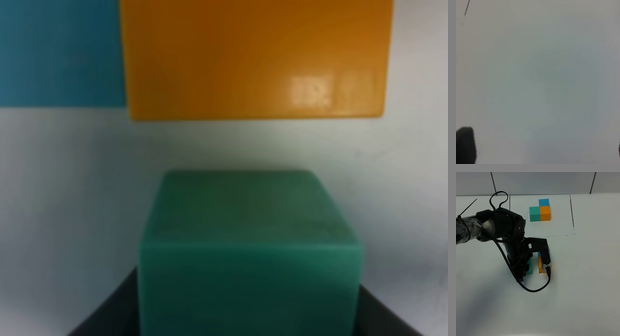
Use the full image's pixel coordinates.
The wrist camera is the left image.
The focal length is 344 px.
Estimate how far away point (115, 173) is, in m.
0.101
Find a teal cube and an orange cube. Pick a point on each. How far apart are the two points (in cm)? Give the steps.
Teal cube: pixel (249, 237), depth: about 6.6 cm
Orange cube: pixel (252, 55), depth: about 5.9 cm
Offset across the image: about 3.3 cm
Depth offset = 6.6 - 5.9 = 0.7 cm
Straight-line distance = sqrt(offset across the image^2 + depth offset^2) = sqrt(3.3^2 + 0.7^2) = 3.4 cm
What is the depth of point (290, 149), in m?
0.099
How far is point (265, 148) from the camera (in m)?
0.098
